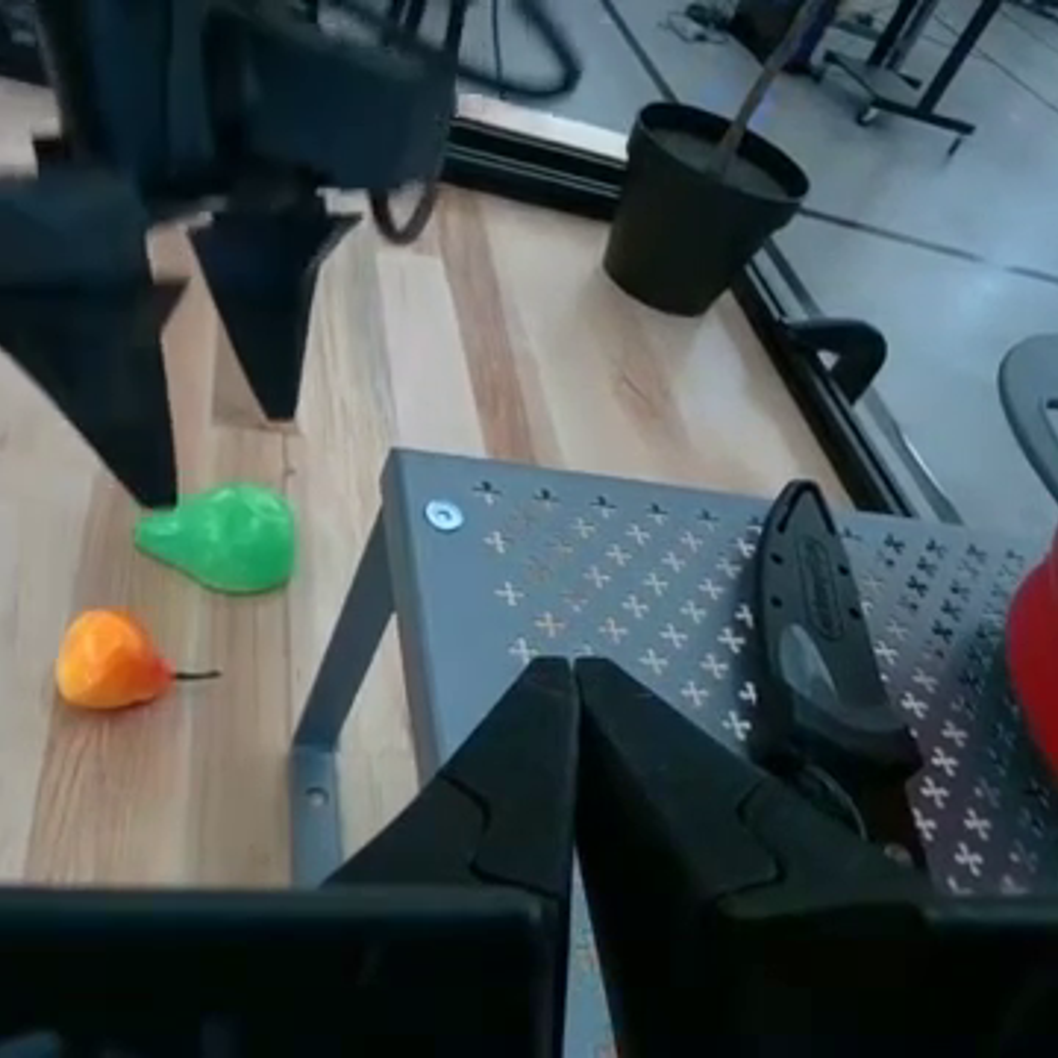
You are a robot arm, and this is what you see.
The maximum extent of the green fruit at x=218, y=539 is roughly 5.9 cm.
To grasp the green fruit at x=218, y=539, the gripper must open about 3.9 cm.
